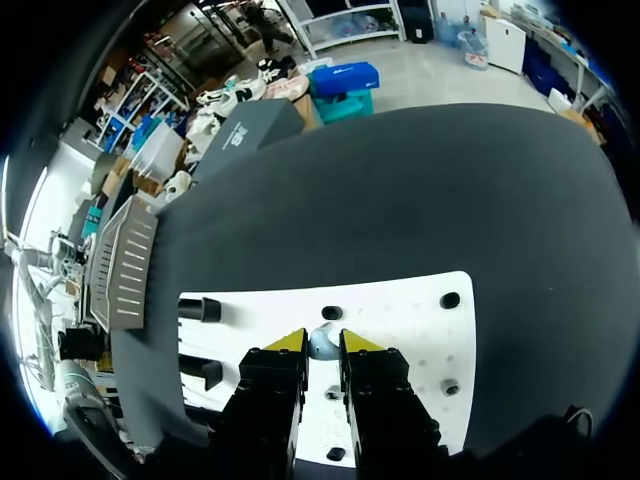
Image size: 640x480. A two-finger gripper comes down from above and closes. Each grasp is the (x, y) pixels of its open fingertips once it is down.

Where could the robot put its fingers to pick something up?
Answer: [[216, 331], [222, 292]]

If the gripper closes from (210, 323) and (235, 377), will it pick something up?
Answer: No

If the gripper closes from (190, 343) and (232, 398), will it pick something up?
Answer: Yes

